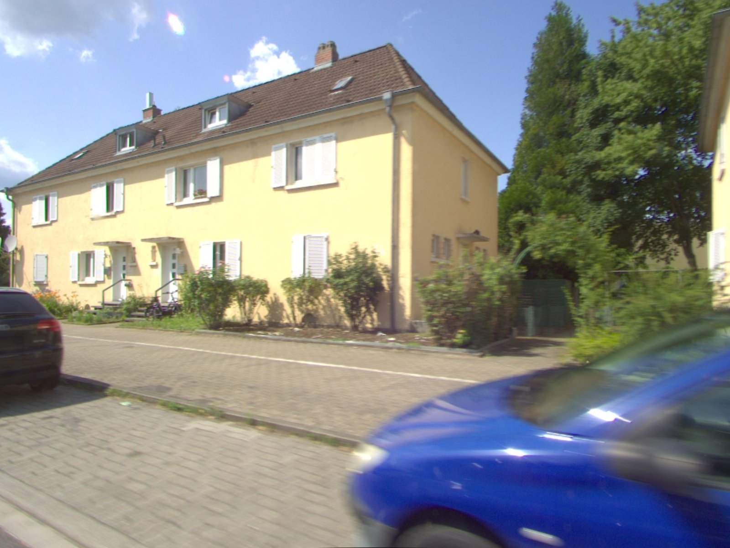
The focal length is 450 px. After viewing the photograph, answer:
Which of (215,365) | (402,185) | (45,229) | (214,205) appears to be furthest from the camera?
(45,229)

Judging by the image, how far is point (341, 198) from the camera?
13214mm

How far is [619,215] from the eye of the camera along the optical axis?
685 inches

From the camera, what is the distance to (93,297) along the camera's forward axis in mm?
20317

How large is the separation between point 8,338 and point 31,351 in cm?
28

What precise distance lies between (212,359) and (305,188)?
7026mm

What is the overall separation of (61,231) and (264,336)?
1654 cm

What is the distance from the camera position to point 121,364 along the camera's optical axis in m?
7.87

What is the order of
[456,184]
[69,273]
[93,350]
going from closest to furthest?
[93,350]
[456,184]
[69,273]

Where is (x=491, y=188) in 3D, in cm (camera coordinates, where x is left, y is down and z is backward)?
(-515, -332, -1820)

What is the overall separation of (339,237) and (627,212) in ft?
41.1

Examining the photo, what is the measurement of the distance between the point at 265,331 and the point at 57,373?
6591 millimetres

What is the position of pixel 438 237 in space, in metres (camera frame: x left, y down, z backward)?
(-2.25, -1.06, -13.61)

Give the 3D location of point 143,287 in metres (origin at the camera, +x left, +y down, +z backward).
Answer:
(8.94, 0.53, -18.27)

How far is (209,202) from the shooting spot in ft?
53.5

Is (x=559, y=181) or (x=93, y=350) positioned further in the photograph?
(x=559, y=181)

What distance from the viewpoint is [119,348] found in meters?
9.64

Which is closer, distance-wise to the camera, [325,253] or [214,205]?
[325,253]

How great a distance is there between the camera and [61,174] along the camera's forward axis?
2255 centimetres

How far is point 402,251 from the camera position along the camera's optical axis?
12074 mm

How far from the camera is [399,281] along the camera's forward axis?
12.1 meters

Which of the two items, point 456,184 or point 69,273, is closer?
point 456,184

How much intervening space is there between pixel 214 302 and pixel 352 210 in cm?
464
